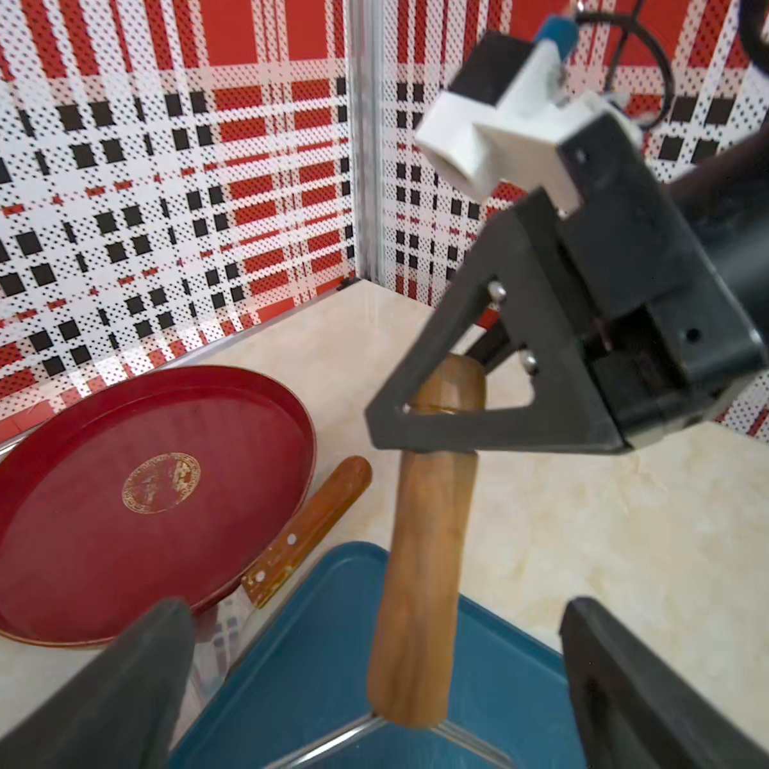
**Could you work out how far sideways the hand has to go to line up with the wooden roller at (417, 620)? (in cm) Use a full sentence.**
Compared with the fingertips, the wooden roller at (417, 620) sits off to the side by 1.5 cm to the right.

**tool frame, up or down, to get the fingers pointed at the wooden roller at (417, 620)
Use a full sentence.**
In the gripper's own frame, pointing straight at the wooden roller at (417, 620) requires the gripper to move down.

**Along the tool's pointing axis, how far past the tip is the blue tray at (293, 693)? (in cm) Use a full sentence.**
In the pointing direction, the distance still to close between the jaws and the blue tray at (293, 693) is 10.3 cm.

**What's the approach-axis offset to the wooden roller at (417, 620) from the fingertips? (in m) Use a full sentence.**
The axial distance from the jaws to the wooden roller at (417, 620) is 0.028 m.

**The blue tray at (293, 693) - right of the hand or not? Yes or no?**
No

